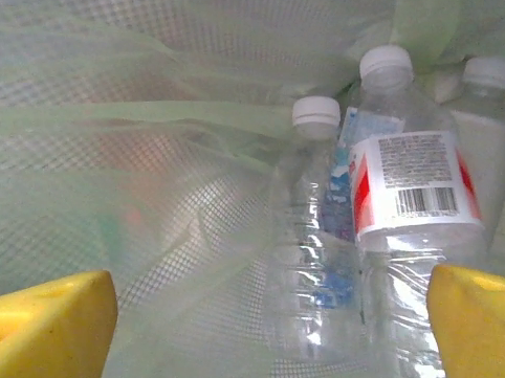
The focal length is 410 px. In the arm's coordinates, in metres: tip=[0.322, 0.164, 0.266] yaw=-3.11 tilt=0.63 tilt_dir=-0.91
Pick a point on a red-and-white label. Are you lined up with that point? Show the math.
Red-and-white label: at (411, 179)
Spot straight below the gripper: (364, 216)
Offset right in the image ≈ 0.023 m
Offset up in the image ≈ 0.018 m
Image right, in the arm's axes = (cos(yaw), sin(yaw)) = (cos(-3.11), sin(-3.11)) = (-1.000, -0.032)
Image up, in the arm's axes = (-sin(yaw), cos(yaw)) = (0.032, -1.000)
Move = offset right × image right + offset up × image up = 0.023 × (-1.000, -0.032) + 0.018 × (0.032, -1.000) = (-0.022, -0.019) m
New position = tip + move = (0.322, 0.164) + (-0.022, -0.019) = (0.300, 0.145) m
Distance to move = √((-0.022)² + (-0.019)²) = 0.029 m
Lined up (within 0.02 m)? 0.029 ≥ 0.02, so no
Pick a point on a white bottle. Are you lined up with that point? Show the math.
White bottle: at (416, 208)
Spot straight below the gripper: (364, 216)
Offset right in the image ≈ 0.024 m
Offset up in the image ≈ 0.004 m
Image right, in the arm's axes = (cos(yaw), sin(yaw)) = (cos(-3.11), sin(-3.11)) = (-1.000, -0.032)
Image up, in the arm's axes = (-sin(yaw), cos(yaw)) = (0.032, -1.000)
Move = offset right × image right + offset up × image up = 0.024 × (-1.000, -0.032) + 0.004 × (0.032, -1.000) = (-0.024, -0.005) m
New position = tip + move = (0.322, 0.164) + (-0.024, -0.005) = (0.298, 0.159) m
Distance to move = √((-0.024)² + (-0.005)²) = 0.025 m
Lined up (within 0.02 m)? 0.025 ≥ 0.02, so no
